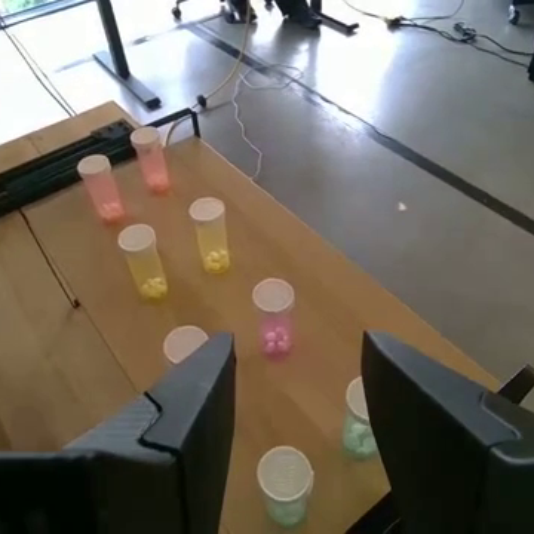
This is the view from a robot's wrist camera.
Which is nearest the camera out of the white cap at (285, 472) and the pink bottle at (147, 140)? Return JSON.

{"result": "white cap"}

Ignore everything else; how wide is the white cap at (285, 472)? Measure in centimetres. Return JSON.

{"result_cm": 2.6}

